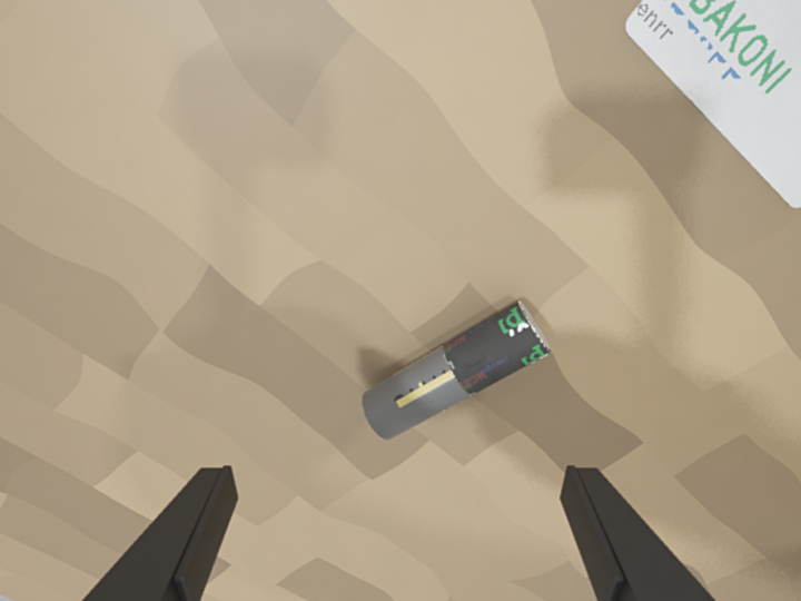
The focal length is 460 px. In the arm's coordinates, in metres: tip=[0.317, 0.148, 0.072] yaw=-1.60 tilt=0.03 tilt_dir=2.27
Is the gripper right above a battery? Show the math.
Battery: pixel (455, 372)
Spot straight below the gripper: (403, 318)
Offset right in the picture ≈ 0.018 m
Offset up in the picture ≈ -0.010 m
Picture right, in the arm's axes = (cos(yaw), sin(yaw)) = (cos(-1.60), sin(-1.60)) = (-0.029, -1.000)
Picture up, in the arm's axes = (-sin(yaw), cos(yaw)) = (1.000, -0.029)
Move = offset right · picture right + offset up · picture up = 0.018 · (-0.029, -1.000) + (-0.010) · (1.000, -0.029) = (-0.011, -0.018) m
Goal = tip + move = (0.317, 0.148) + (-0.011, -0.018) = (0.306, 0.130) m
Distance to move = √((-0.011)² + (-0.018)²) = 0.021 m
Lined up (within 0.02 m)? 0.021 ≥ 0.02, so no
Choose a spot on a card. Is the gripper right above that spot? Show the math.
Card: pixel (735, 74)
Spot straight below the gripper: (403, 318)
Offset right in the picture ≈ 0.095 m
Offset up in the picture ≈ 0.083 m
Picture right, in the arm's axes = (cos(yaw), sin(yaw)) = (cos(-1.60), sin(-1.60)) = (-0.029, -1.000)
Picture up, in the arm's axes = (-sin(yaw), cos(yaw)) = (1.000, -0.029)
Move = offset right · picture right + offset up · picture up = 0.095 · (-0.029, -1.000) + 0.083 · (1.000, -0.029) = (0.080, -0.097) m
Goal = tip + move = (0.317, 0.148) + (0.080, -0.097) = (0.397, 0.051) m
Distance to move = √(0.080² + (-0.097)²) = 0.126 m
Lined up (within 0.02 m)? 0.126 ≥ 0.02, so no
